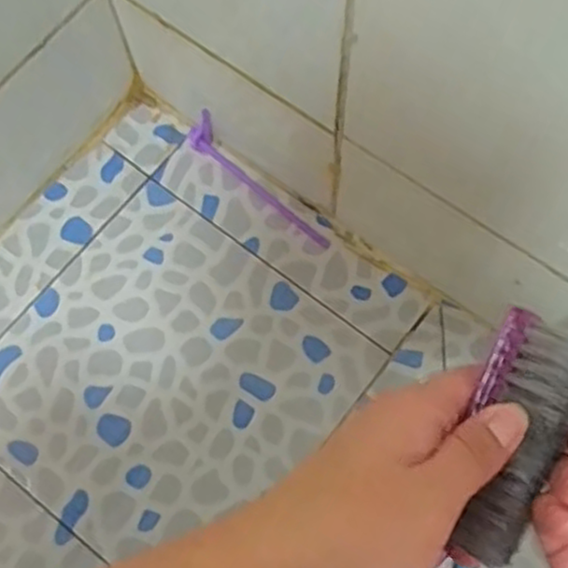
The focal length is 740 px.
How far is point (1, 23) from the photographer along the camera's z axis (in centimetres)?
58.6

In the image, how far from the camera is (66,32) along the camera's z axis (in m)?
0.637

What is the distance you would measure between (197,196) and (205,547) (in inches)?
21.29

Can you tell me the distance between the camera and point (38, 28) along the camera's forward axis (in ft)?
2.005

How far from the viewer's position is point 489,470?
25.2 cm

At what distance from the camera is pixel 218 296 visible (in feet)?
2.302

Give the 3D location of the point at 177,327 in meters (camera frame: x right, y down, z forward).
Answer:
(-0.100, 0.041, 0.691)

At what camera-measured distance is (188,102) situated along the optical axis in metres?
0.767

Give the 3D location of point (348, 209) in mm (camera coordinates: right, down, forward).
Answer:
(61, -70, 706)

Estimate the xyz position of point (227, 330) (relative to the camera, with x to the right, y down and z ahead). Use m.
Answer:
(-0.053, 0.044, 0.690)

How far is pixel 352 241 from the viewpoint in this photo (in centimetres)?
71.1

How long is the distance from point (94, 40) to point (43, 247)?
19.7cm

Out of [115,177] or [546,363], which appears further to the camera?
[115,177]

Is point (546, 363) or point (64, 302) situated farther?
point (64, 302)

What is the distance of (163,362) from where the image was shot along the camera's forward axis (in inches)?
26.72

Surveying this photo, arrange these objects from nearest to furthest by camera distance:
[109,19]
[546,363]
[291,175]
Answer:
[546,363], [109,19], [291,175]

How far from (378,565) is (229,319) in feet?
1.581

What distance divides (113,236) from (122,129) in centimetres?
12.1

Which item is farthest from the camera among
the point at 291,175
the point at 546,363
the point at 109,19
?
the point at 291,175

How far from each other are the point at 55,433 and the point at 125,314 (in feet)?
0.415

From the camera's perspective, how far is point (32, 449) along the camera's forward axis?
0.656 meters
